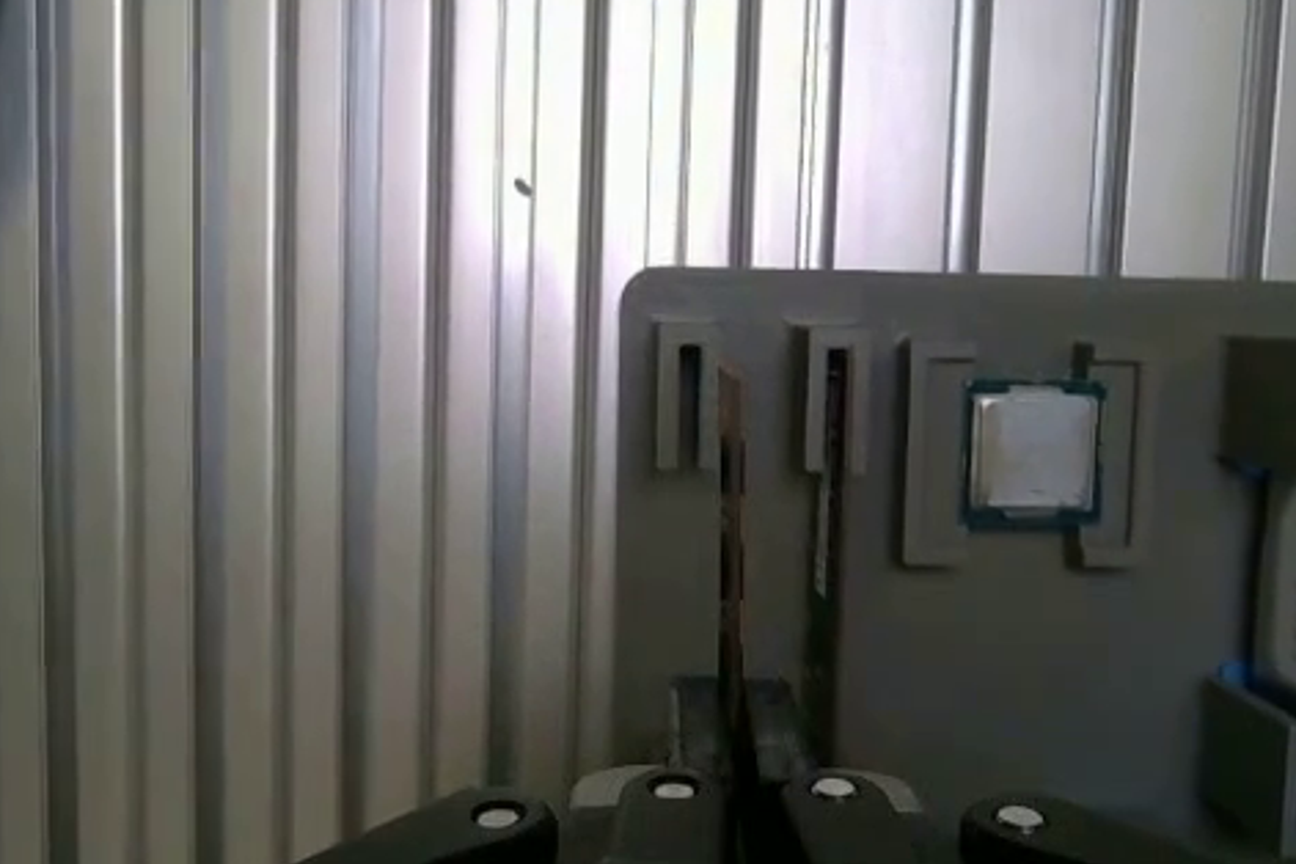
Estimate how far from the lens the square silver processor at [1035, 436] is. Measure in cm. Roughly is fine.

Roughly 27 centimetres from the viewpoint.

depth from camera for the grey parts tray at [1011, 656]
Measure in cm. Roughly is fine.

29 centimetres or so.

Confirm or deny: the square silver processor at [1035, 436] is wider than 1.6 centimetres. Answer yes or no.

Yes

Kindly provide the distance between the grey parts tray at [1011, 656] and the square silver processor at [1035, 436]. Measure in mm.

~62 millimetres

